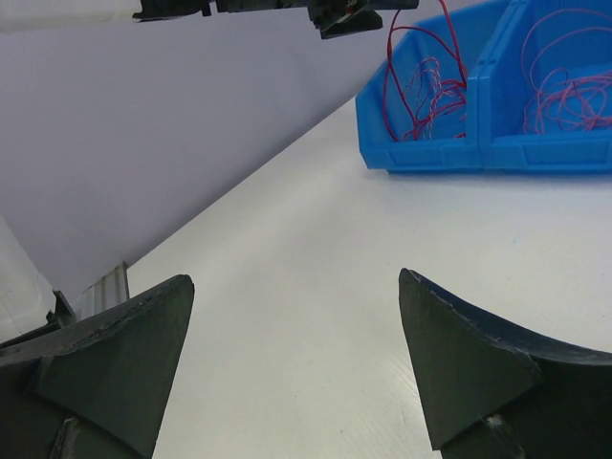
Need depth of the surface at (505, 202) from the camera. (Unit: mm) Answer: The camera sees the surface at (505, 202) at a depth of 397 mm.
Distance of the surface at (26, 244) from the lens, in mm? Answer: The surface at (26, 244) is at a depth of 629 mm.
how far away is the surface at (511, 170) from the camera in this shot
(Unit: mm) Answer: The camera is separated from the surface at (511, 170) by 419 mm.
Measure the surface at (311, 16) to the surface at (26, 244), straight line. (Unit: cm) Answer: The vector from the surface at (311, 16) to the surface at (26, 244) has a length of 58.3 cm.
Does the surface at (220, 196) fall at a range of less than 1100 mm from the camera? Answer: Yes.
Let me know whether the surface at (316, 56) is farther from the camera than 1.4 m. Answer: No.
